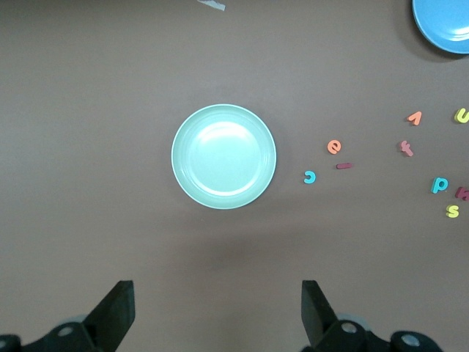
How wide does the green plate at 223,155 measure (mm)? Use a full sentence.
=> Edge to edge, the green plate at 223,155 spans 196 millimeters.
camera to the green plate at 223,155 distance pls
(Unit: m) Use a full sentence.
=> The range from the camera to the green plate at 223,155 is 0.552 meters.
